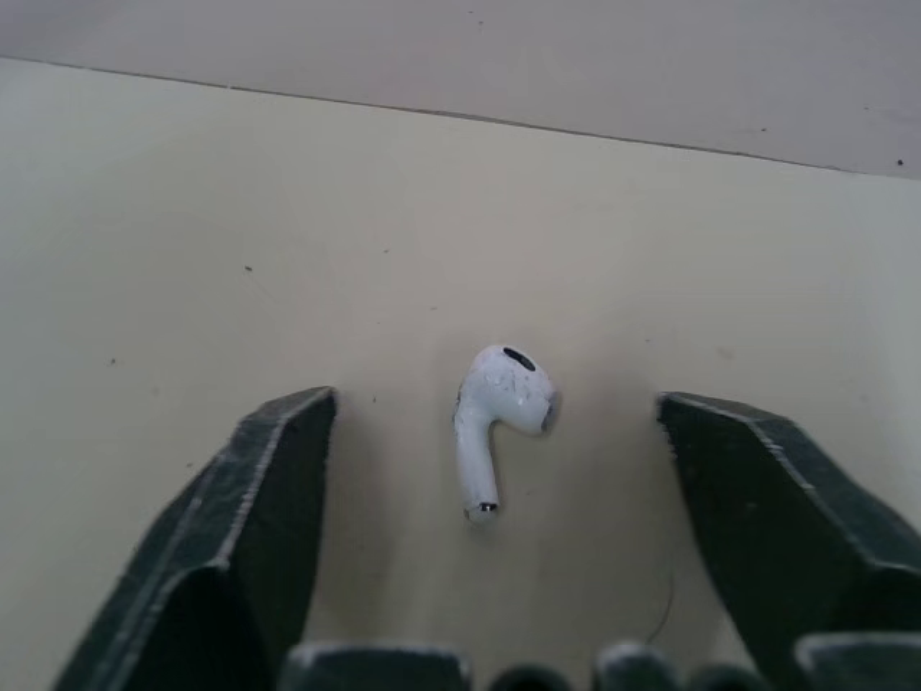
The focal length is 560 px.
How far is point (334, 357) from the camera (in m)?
0.11
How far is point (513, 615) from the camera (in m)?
0.09
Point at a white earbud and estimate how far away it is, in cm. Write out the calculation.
Pixel: (500, 406)
Edge pixels: (459, 477), (532, 359)
Span in the image = sqrt((532 - 459)**2 + (477 - 359)**2) = 139 px
True span ~ 2.4 cm
Depth = focal length * true span / span in the image = 560 * 2.4 / 139 = 9.7 cm
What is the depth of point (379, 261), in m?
0.12
